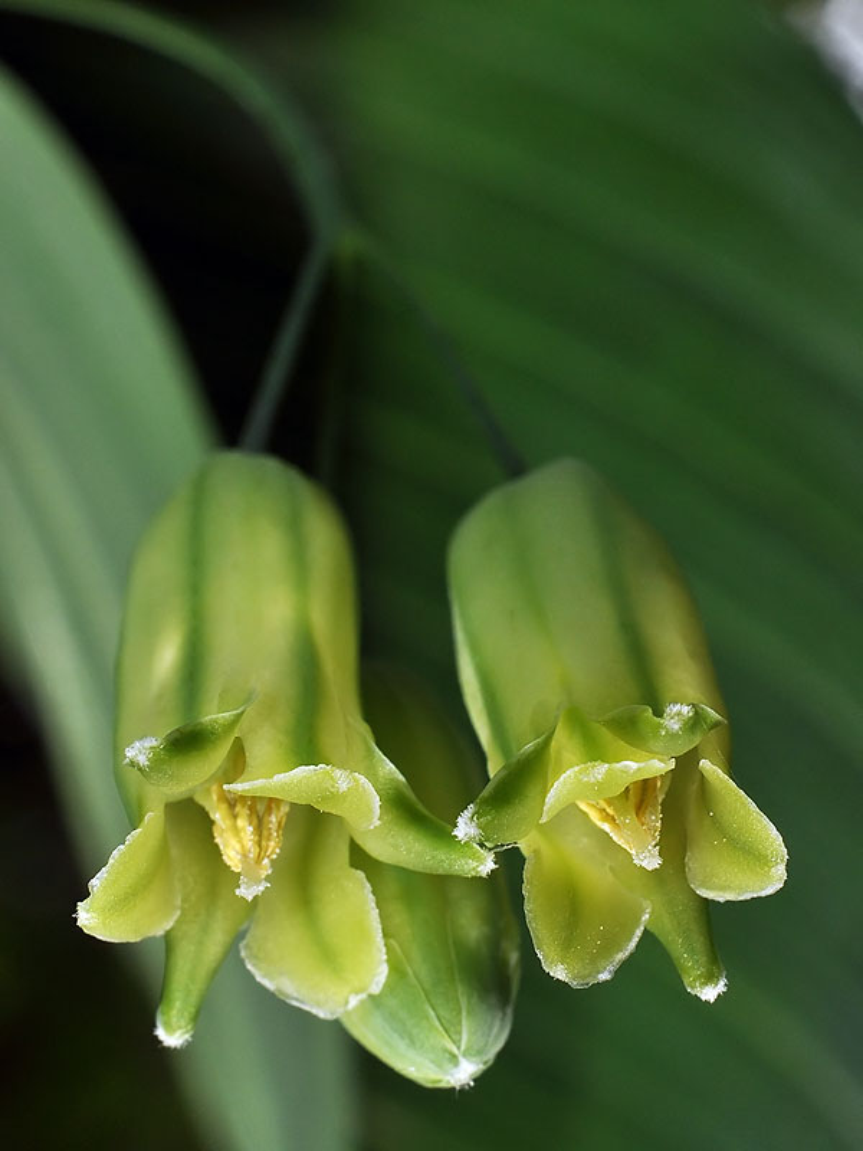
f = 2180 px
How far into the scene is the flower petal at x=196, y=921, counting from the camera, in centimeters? around 7.6 cm
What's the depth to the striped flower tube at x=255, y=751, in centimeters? around 7.4 cm
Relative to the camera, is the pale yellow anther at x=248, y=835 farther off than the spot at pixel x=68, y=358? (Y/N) N
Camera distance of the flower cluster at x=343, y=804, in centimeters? around 7.3 cm
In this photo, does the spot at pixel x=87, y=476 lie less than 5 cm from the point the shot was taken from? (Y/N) N
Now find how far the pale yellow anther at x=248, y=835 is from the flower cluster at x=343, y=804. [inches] around 0.2 in
